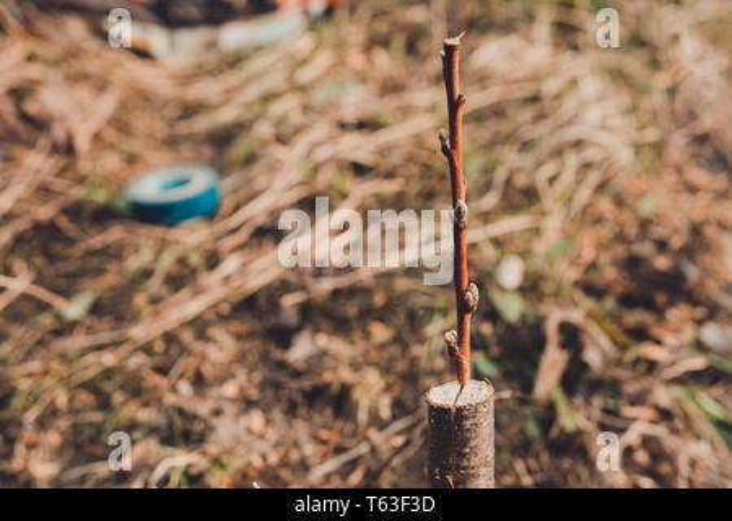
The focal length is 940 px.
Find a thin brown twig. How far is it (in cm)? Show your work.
Position in the image: (459, 210)
Edge pixels: (449, 38), (462, 386)
Size in the image = sqrt((462 - 449)^2 + (386 - 38)^2) = 348 px
Actual size ≈ 12.5 cm
Distance from the camera = focal length * actual size / size in the image = 940 * 12.5 / 348 = 33.8 cm
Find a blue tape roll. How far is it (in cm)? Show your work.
Position in the image: (173, 194)
Edge pixels: (127, 202), (217, 186)
Size in the image = sqrt((217 - 127)^2 + (202 - 186)^2) = 91 px
Actual size ≈ 6.0 cm
Distance from the camera = focal length * actual size / size in the image = 940 * 6.0 / 91 = 62.0 cm
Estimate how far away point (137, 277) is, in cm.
59.1
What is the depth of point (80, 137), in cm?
68.5
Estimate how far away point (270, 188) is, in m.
0.633
